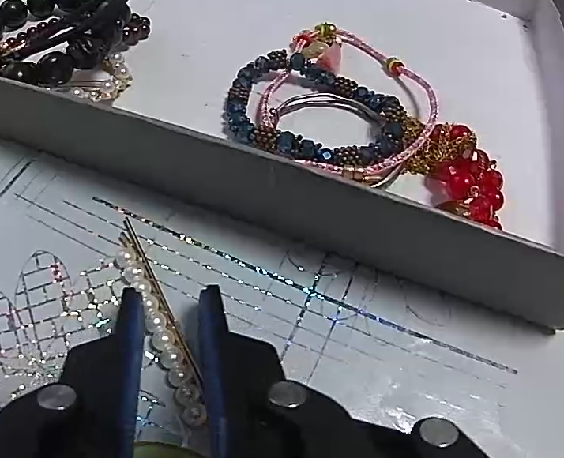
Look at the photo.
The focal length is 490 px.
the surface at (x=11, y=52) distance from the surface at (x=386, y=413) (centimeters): 19.3
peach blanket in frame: 0
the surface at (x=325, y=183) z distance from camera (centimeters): 11.8
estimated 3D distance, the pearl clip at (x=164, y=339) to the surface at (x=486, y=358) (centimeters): 9.4
